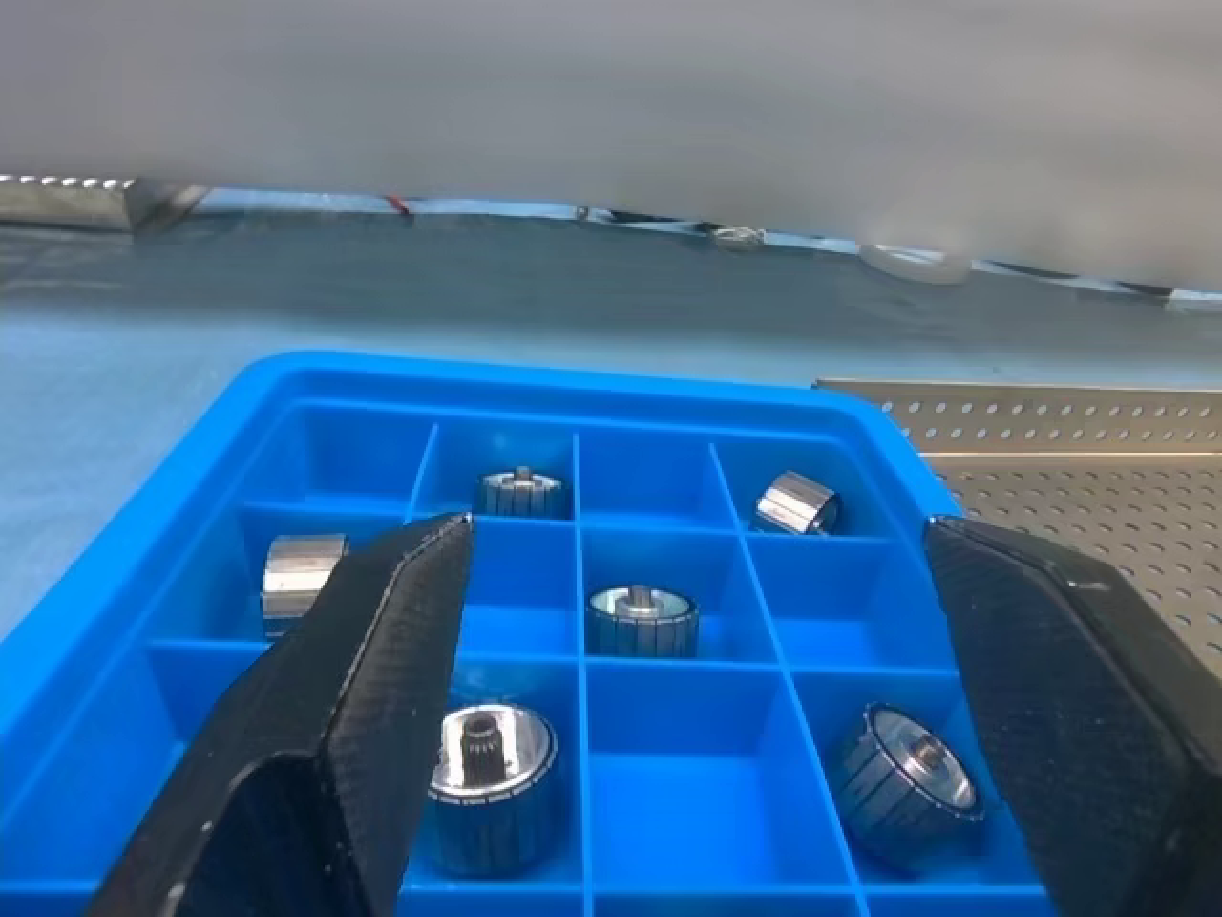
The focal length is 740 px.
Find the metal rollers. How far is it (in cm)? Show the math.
Location: (642, 618)
Edge pixels: (587, 620), (697, 620)
Apparent span = 697 - 587 = 110 px
Physical span ≈ 3.2 cm
Distance = focal length × physical span / apparent span = 740 × 3.2 / 110 = 21.5 cm
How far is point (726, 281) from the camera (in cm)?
56.8
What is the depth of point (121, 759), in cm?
15.8
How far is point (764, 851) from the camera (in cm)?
18.1
